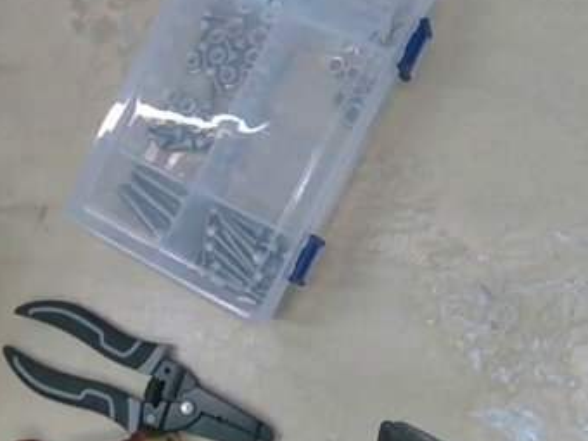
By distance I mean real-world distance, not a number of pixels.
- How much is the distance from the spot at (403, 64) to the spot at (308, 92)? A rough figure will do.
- 0.05 meters
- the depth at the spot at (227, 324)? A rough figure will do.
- 0.42 meters
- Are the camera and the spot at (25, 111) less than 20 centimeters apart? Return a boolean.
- false
